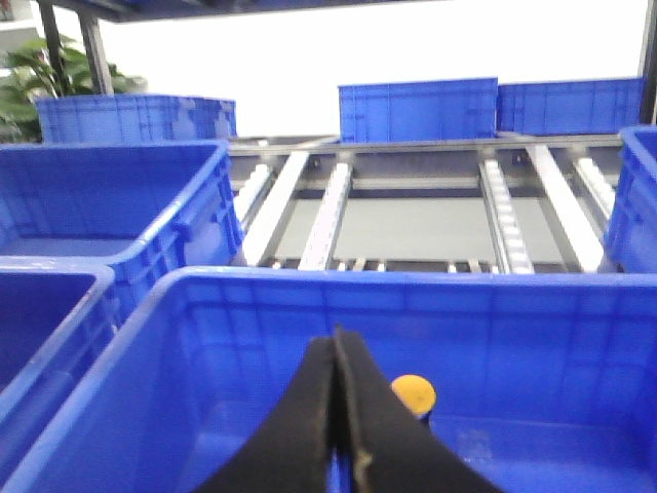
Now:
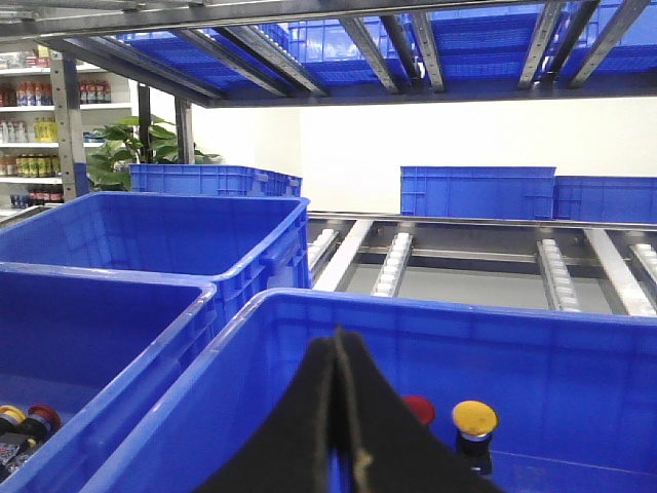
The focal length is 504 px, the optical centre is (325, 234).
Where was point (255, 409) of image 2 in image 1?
[174, 405]
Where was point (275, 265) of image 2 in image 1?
[191, 230]
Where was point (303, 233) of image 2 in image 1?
[226, 183]
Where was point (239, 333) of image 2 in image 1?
[143, 329]
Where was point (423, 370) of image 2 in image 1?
hidden
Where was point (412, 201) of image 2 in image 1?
[352, 124]
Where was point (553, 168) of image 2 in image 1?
[495, 79]
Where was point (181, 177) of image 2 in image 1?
[95, 111]
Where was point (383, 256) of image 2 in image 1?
[322, 191]
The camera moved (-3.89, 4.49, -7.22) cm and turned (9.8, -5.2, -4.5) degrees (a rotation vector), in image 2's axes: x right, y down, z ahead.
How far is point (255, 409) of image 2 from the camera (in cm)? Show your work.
Same point in image 1: (174, 405)
Lens distortion: small
Without the rotation = (174, 405) rotated by (-9.8, 5.2, 4.5) degrees = (197, 491)
Disparity in y = 491 - 409 = 82 px
Pixels from centre = 491 - 234 = 257 px
Depth = (focal length × move down - pixels from centre × move ahead) / disparity = (504 × 4.49 - 257 × (-7.22)) / 82 = (2262.96 - (-1855.54)) / 82 = 4118.5 / 82 = 50.2 cm
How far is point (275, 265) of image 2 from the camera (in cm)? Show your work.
Same point in image 1: (191, 230)
Lens distortion: small
Without the rotation = (191, 230) rotated by (-9.8, 5.2, 4.5) degrees = (235, 307)
Disparity in y = 307 - 265 = 42 px
Pixels from centre = 307 - 234 = 73 px
Depth = (focal length × move down - pixels from centre × move ahead) / disparity = (504 × 4.49 - 73 × (-7.22)) / 42 = (2262.96 - (-527.06)) / 42 = 2790.02 / 42 = 66.4 cm
